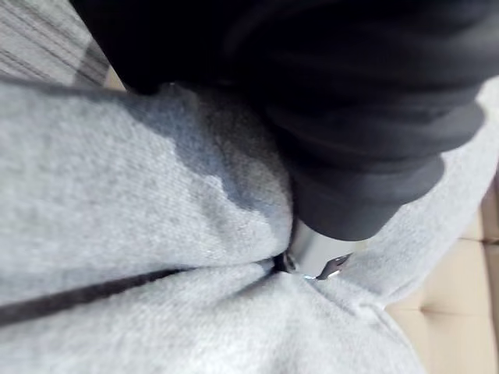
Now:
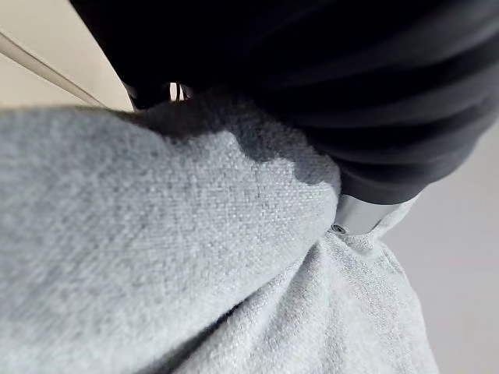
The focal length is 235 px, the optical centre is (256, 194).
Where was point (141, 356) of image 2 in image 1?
out of view
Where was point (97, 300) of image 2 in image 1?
out of view
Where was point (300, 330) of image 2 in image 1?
out of view
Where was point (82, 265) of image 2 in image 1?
out of view
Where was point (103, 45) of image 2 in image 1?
on the gripper
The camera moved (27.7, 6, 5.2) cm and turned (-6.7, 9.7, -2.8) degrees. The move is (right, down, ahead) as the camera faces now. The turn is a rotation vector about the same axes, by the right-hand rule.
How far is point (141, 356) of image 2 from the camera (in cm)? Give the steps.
In image 1: out of view, so can't triangulate
Depth by eye ≈ 5.3 cm
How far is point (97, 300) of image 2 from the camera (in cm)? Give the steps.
In image 1: out of view, so can't triangulate
Depth by eye ≈ 4.7 cm
